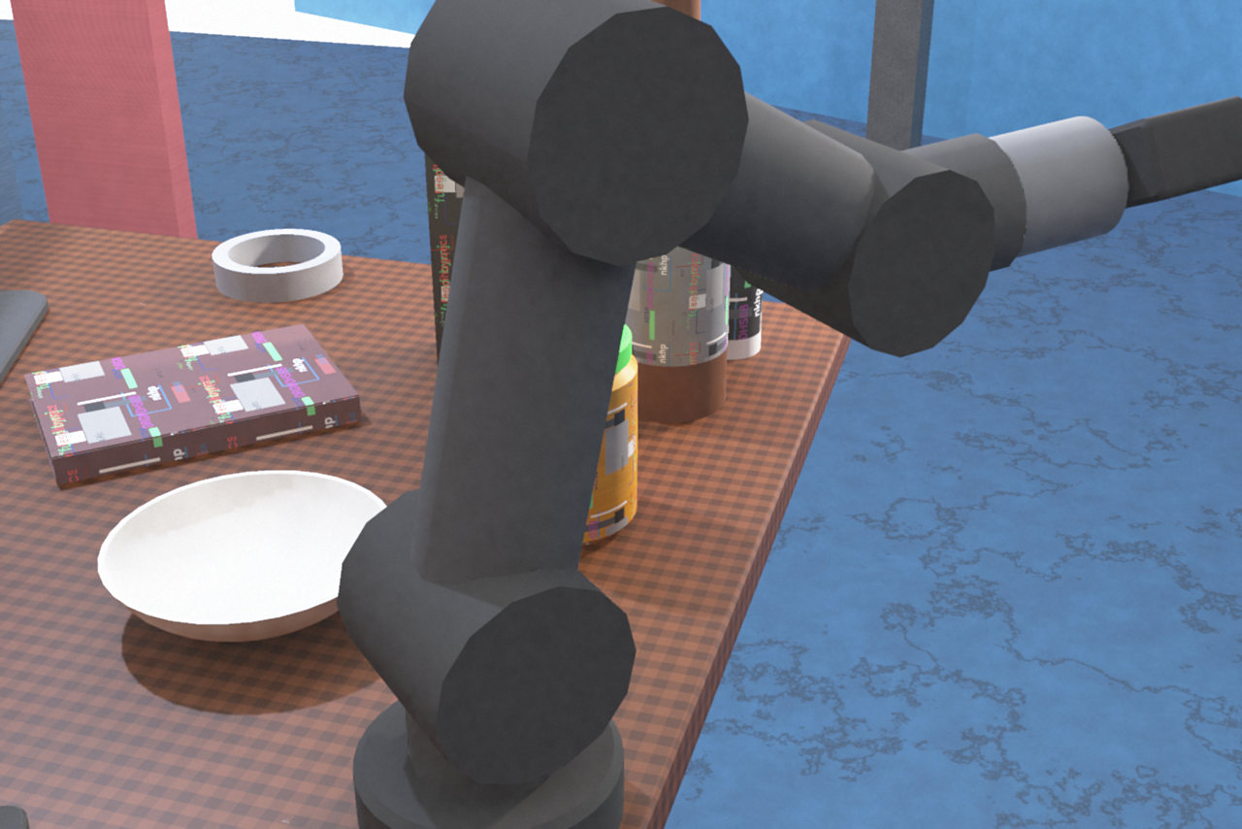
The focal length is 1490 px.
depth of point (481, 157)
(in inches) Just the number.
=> 19.6
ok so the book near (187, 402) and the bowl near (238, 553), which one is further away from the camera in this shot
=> book
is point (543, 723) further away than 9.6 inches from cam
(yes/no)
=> Yes
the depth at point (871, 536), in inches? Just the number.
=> 100.4
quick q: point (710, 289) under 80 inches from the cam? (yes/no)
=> Yes
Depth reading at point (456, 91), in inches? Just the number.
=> 19.8
